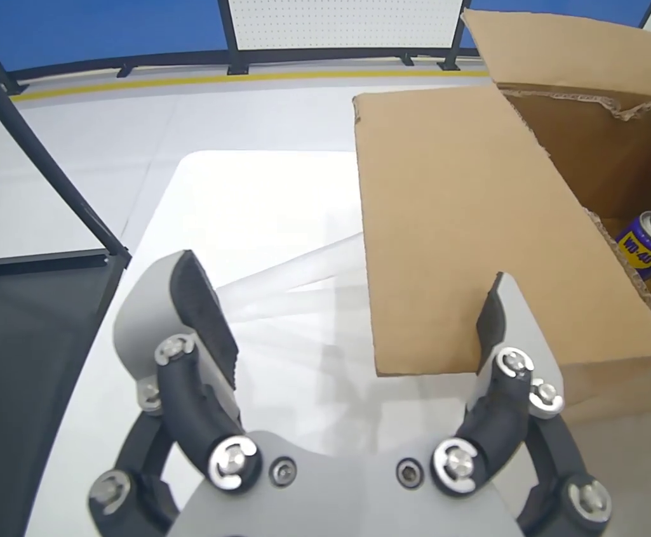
Question: Looking at this photo, what's the depth of the point at (263,188)?
Answer: 15.7 in

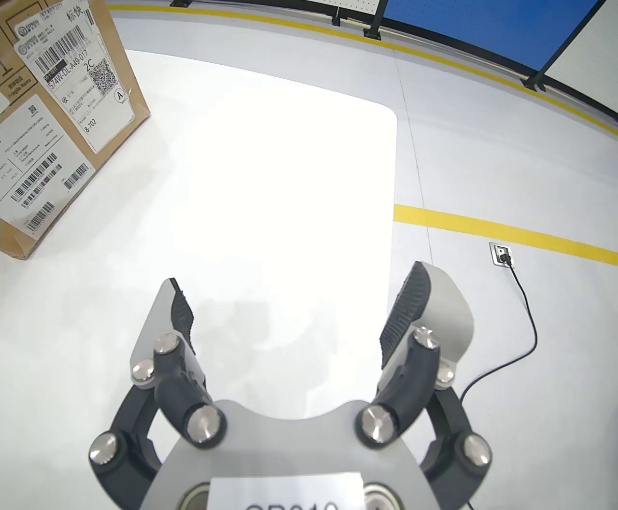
Question: Looking at this photo, what's the depth of the point at (48,262)?
Answer: 8.4 in

